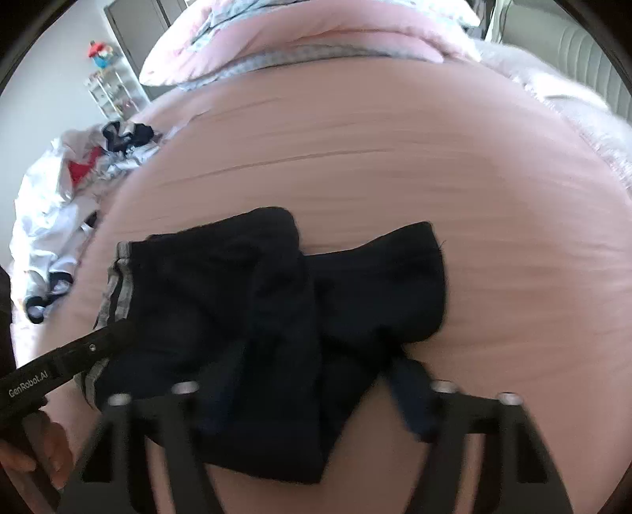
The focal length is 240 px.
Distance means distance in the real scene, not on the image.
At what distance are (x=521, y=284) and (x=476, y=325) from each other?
1.69 inches

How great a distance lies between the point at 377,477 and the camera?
3.54 inches

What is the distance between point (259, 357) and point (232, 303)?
0.039 m

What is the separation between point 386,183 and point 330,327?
0.123 metres

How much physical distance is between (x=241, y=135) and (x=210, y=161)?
0.061 meters

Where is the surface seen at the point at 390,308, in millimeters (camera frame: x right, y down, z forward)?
(37, 16, 115)

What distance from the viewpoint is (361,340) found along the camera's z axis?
112 mm

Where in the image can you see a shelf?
(115, 91)

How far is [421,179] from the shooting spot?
167mm

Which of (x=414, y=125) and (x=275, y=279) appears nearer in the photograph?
(x=275, y=279)

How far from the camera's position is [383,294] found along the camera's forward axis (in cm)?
12.1

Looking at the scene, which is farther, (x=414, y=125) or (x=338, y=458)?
(x=414, y=125)

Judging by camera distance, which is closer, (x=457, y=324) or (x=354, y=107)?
(x=457, y=324)

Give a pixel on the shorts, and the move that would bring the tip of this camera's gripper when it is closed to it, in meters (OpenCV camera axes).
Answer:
(277, 301), offset (-0.021, -0.023, 0.001)

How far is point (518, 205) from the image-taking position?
0.131m

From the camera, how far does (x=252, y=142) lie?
0.901 ft

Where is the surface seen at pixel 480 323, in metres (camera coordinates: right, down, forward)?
(0.091, 0.026, 0.110)

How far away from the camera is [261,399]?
11.1 centimetres

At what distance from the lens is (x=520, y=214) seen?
0.127 meters
